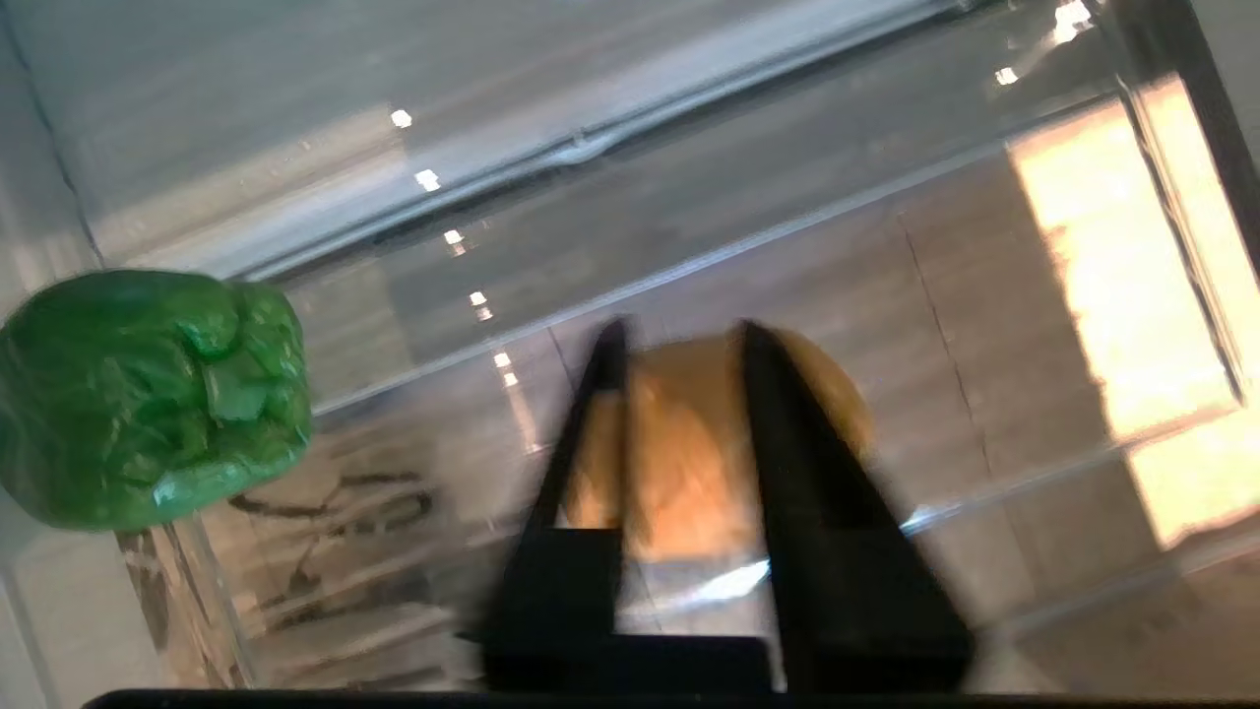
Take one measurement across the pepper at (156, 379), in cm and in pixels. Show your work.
Physical span ≈ 6.9 cm
Edges: (156, 270), (156, 525)
Span in the image = 525 - 270 = 255 px
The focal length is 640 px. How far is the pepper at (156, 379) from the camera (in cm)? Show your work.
Depth = focal length * physical span / span in the image = 640 * 6.9 / 255 = 17.3 cm
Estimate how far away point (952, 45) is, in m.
0.275
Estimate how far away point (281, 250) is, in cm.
25.8
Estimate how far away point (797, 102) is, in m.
0.278
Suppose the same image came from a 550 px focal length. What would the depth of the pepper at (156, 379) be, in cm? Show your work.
Depth = focal length * physical span / span in the image = 550 * 6.9 / 255 = 14.9 cm
